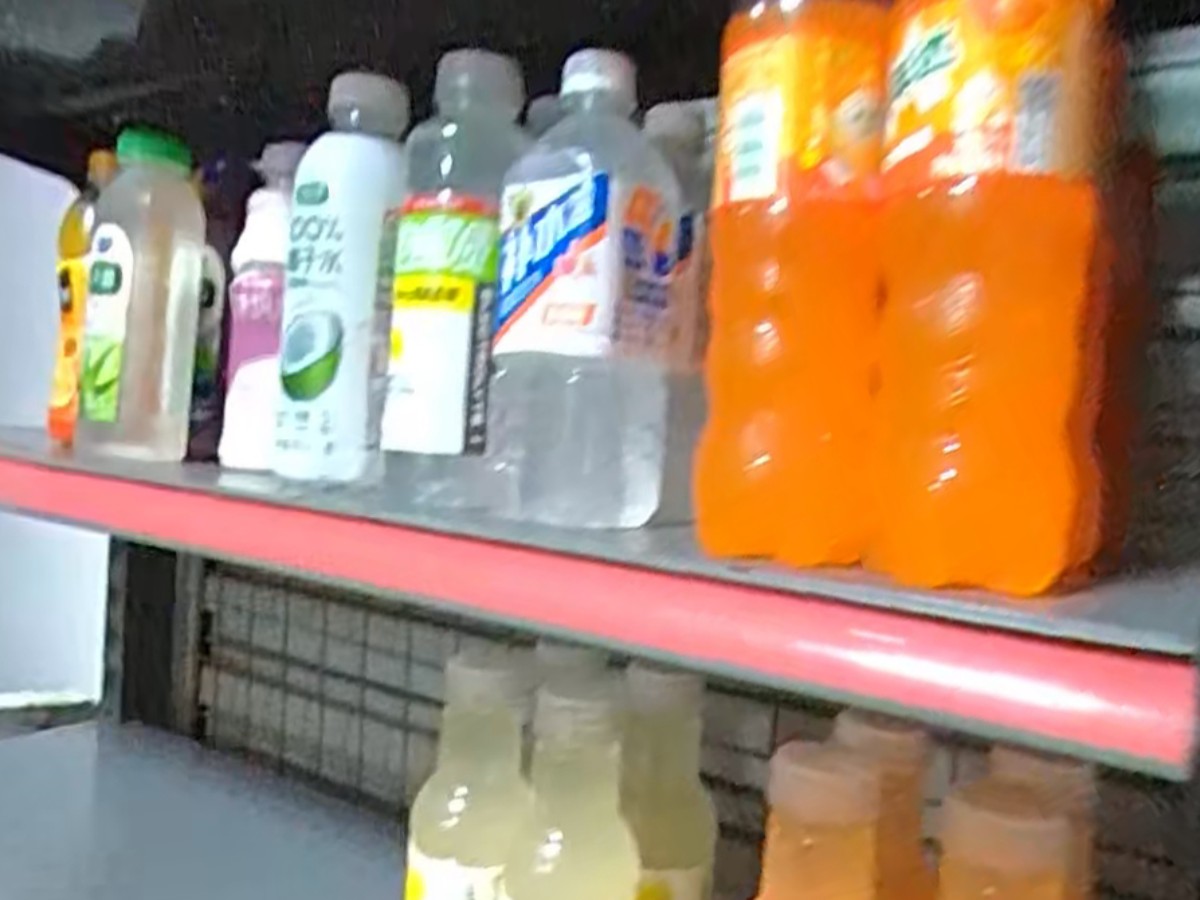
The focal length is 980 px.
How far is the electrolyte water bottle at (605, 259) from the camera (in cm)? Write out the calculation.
Edges: (614, 51), (584, 528)
True span ~ 20.2 cm
Span in the image = sqrt((614 - 584)**2 + (528 - 51)**2) = 478 px
Distance = focal length * true span / span in the image = 980 * 20.2 / 478 = 41.4 cm
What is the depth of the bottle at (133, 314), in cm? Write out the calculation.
Edges: (156, 130), (128, 457)
True span ~ 20.9 cm
Span in the image = sqrt((156 - 128)**2 + (457 - 130)**2) = 328 px
Distance = focal length * true span / span in the image = 980 * 20.9 / 328 = 62.4 cm
